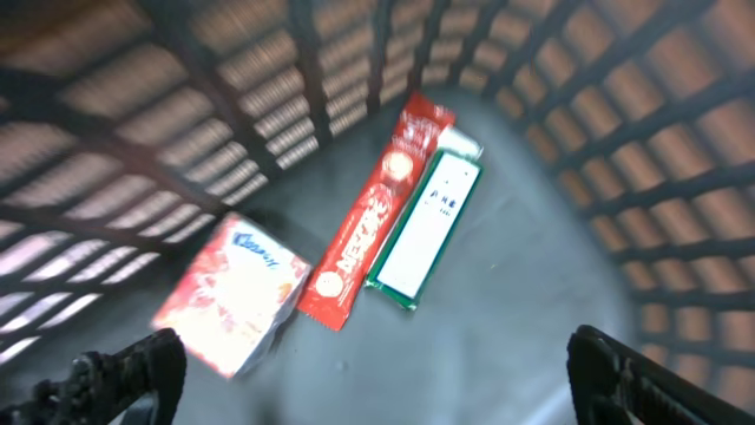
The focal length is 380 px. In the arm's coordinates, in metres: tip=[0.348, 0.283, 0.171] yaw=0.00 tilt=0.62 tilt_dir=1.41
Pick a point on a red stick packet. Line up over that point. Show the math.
Red stick packet: at (334, 285)
Going straight down, the gripper lands at: (350, 305)
Error right in the image ~ -0.010 m
Error up in the image ~ 0.011 m
Image right, in the arm's axes = (cos(yaw), sin(yaw)) = (cos(0.00), sin(0.00)) = (1.000, 0.000)
Image up, in the arm's axes = (-sin(yaw), cos(yaw)) = (0.000, 1.000)
Move = error right * image right + error up * image up = -0.010 * (1.000, 0.000) + 0.011 * (0.000, 1.000) = (-0.010, 0.011) m
Goal = tip + move = (0.348, 0.283) + (-0.010, 0.011) = (0.338, 0.294) m
Length of the move = sqrt((-0.010)**2 + 0.011**2) = 0.015 m
Lined up to begin with (within 0.02 m)? 0.015 < 0.02, so yes
